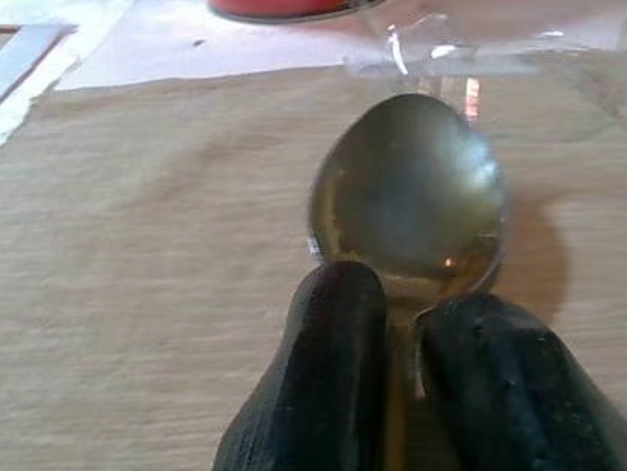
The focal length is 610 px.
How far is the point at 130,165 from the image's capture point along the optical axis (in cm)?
20.0

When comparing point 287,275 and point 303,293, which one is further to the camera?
point 287,275

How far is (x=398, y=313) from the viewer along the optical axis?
12.4 centimetres

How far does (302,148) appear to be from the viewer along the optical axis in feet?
0.63

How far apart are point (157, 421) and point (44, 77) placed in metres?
0.21

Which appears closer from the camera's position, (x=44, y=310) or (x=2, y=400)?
(x=2, y=400)

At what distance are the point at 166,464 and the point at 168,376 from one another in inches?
0.80

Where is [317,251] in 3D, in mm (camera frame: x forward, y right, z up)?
(141, 1, -4)

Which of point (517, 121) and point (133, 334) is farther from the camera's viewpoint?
point (517, 121)

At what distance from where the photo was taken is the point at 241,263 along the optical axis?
14.8cm

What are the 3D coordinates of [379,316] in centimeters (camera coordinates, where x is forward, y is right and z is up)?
(9.6, 1.1, -1.3)

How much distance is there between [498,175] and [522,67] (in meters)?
0.11

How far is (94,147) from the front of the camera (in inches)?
8.45

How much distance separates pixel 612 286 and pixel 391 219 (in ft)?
0.16

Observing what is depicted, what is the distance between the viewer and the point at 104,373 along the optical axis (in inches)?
4.99

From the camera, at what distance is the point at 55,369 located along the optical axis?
13.0cm

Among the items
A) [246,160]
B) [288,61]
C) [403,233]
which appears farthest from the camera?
[288,61]

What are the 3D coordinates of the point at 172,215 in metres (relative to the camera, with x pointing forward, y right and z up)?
(0.171, -0.038, 0.005)

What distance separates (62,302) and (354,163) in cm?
7.5

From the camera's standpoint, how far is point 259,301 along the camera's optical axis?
0.14m

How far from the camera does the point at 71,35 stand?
1.066 ft

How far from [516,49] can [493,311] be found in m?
0.19

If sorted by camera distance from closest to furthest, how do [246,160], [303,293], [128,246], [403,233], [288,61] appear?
[303,293], [403,233], [128,246], [246,160], [288,61]
